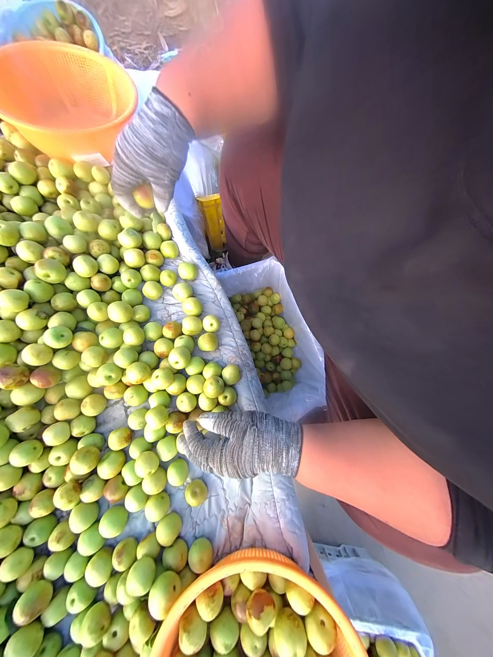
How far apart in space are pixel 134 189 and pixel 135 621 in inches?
23.35

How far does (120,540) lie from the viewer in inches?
13.16

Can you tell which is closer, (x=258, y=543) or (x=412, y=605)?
(x=258, y=543)

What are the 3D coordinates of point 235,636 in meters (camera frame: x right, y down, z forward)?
(-0.015, 0.423, 0.288)

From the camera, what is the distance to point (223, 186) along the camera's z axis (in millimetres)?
447

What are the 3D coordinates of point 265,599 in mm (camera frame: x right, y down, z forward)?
(25, 364, 282)

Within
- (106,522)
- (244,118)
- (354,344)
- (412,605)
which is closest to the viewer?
(354,344)

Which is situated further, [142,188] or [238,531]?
[238,531]

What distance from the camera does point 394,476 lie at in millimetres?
211

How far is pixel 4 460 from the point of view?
1.034 feet

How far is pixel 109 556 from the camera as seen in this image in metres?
0.319

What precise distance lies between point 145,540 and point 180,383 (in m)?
0.240

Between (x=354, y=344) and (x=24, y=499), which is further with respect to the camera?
(x=24, y=499)

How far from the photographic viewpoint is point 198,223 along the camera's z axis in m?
0.698

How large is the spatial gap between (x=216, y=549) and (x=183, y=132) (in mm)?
601

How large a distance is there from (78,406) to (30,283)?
0.221m

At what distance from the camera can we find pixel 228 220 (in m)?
0.503

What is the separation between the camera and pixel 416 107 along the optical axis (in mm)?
130

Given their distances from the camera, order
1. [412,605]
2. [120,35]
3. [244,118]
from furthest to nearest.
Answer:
[120,35] > [412,605] > [244,118]

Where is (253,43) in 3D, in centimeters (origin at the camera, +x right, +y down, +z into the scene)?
(0.8, -32.5, 23.9)

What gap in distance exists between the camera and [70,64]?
0.473 metres

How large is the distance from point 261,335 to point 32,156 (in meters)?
0.699

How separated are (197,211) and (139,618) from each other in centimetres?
84.6
